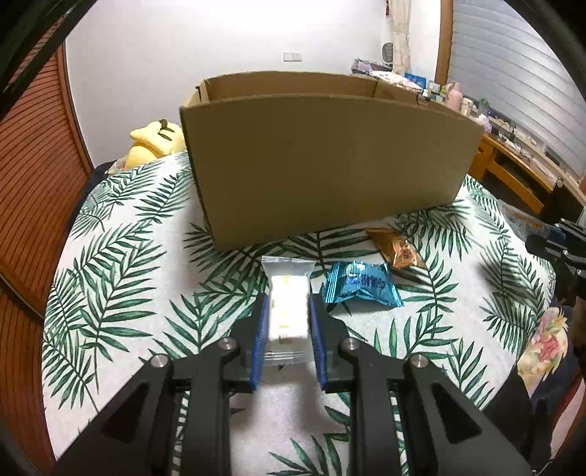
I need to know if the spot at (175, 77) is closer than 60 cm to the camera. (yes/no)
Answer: no
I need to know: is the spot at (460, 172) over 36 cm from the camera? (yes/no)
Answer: no
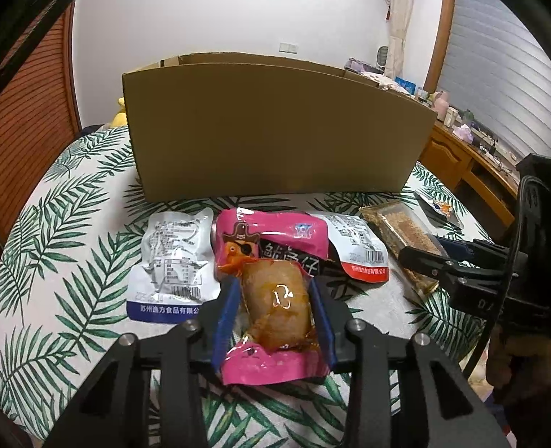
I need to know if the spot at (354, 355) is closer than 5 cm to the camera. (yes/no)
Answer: no
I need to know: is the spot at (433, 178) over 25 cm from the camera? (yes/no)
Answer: yes
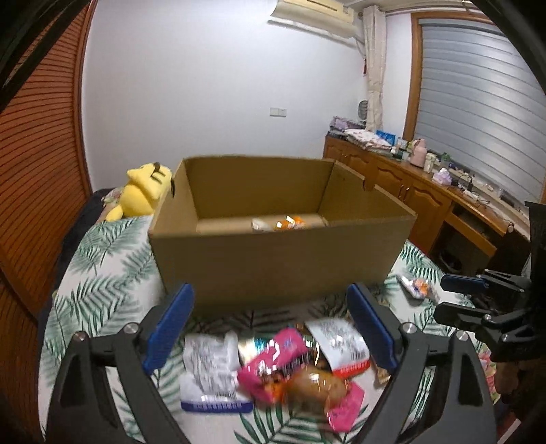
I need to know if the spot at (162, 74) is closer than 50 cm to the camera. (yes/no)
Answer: no
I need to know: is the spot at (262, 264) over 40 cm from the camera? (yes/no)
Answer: no
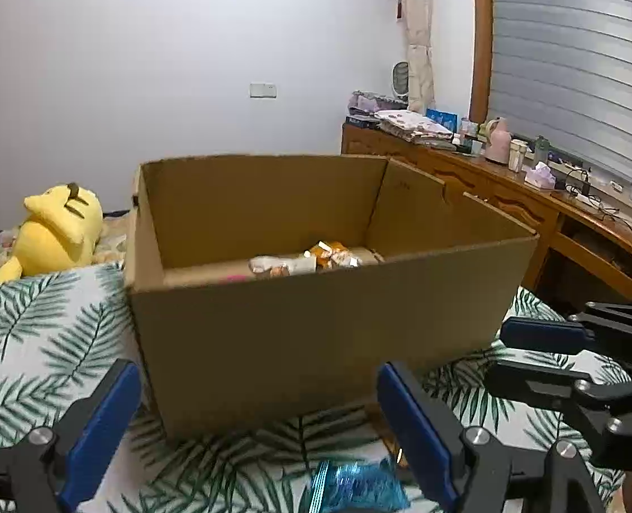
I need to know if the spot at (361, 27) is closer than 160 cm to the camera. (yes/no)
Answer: no
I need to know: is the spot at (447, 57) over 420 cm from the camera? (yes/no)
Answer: no
